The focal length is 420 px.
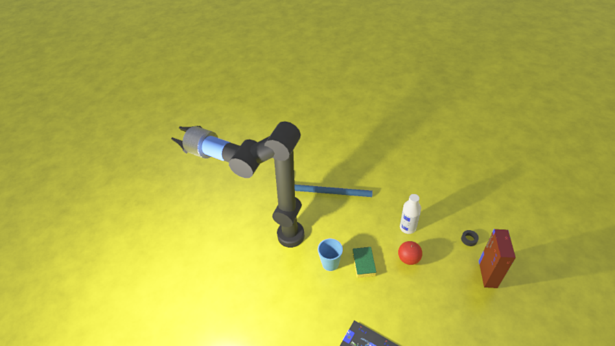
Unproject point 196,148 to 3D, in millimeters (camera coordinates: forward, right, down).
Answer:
(1157, -308, -68)

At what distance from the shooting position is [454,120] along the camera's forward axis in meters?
1.790

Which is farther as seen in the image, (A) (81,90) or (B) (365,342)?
(A) (81,90)

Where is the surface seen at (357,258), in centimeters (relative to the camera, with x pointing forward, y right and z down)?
(133.3, 16.1, 27.3)

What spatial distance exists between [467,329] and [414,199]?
1.316 feet

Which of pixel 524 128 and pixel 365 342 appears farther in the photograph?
pixel 524 128

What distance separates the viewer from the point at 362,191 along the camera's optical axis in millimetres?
1521

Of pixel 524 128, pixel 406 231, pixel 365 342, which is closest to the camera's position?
pixel 365 342

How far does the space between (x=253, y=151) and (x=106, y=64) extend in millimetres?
1594

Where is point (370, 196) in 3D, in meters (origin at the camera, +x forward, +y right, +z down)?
(1.519, 0.229, 0.086)

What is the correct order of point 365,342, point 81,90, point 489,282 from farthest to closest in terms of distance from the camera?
point 81,90, point 489,282, point 365,342

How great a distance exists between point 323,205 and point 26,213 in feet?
3.681

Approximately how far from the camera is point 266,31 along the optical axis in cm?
239.5

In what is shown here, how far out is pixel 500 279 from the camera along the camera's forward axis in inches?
48.31

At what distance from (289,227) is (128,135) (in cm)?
95.2

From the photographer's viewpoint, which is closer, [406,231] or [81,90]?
[406,231]

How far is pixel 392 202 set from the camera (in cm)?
151.1

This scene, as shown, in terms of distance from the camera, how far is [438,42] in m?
2.210

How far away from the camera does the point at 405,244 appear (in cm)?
131.2

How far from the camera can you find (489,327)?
1.188 meters

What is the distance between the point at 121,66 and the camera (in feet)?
7.300

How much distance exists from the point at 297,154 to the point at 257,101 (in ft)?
1.342

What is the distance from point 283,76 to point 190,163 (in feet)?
2.240
